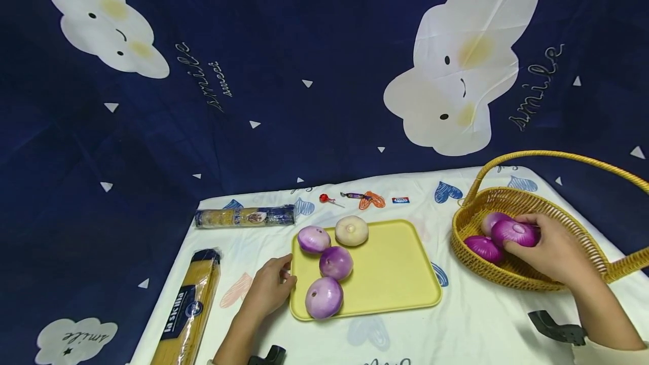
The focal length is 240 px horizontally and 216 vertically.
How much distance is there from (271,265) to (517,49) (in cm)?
68.7

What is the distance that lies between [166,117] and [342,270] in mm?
529

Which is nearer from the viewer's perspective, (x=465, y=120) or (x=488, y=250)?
(x=488, y=250)

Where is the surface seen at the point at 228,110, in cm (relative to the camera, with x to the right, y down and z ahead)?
(-22.5, -17.6, 52.3)

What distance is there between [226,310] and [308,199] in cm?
34.8

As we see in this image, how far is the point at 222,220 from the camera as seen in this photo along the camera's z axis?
62.6cm

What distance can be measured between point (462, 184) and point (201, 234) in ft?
2.42

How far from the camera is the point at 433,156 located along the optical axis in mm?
688

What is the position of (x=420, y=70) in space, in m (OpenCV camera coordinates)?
(0.175, -0.243, 0.462)

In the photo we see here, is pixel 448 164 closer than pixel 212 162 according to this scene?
No

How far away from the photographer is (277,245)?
0.58m

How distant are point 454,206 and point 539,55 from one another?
15.60 inches

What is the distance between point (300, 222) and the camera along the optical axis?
62.9 centimetres

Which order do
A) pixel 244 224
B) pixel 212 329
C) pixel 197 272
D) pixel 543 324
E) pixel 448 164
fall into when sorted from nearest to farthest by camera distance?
1. pixel 543 324
2. pixel 212 329
3. pixel 197 272
4. pixel 244 224
5. pixel 448 164

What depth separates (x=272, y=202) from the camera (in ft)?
2.28

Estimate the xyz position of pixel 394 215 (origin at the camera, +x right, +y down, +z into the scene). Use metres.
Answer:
(0.167, 0.097, 0.623)

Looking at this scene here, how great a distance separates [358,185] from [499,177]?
0.41m

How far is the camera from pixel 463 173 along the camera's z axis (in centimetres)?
71.3

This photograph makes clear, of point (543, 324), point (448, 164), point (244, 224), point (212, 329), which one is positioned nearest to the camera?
point (543, 324)

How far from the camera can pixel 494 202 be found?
0.60 m

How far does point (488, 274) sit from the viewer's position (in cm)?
46.8

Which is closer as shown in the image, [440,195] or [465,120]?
[465,120]

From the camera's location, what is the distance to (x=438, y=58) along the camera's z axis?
1.523ft
